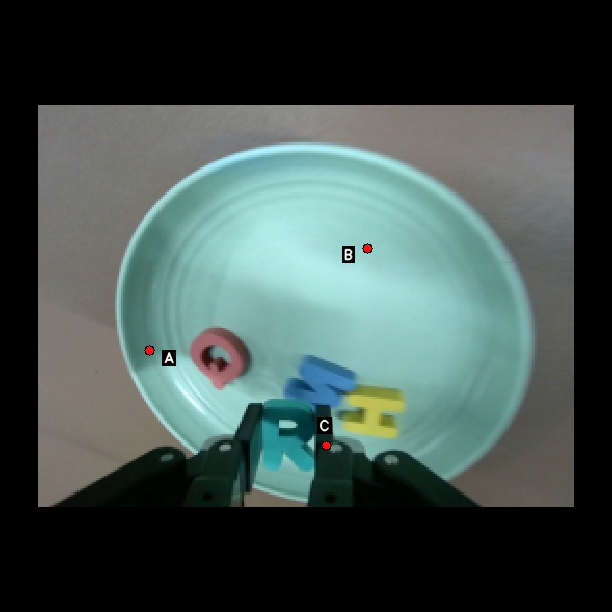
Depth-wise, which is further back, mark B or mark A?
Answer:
It would be mark A.
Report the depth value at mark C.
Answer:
It's roughly 119 millimeters from the lens.
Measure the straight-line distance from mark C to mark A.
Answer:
Just about 120 millimeters.
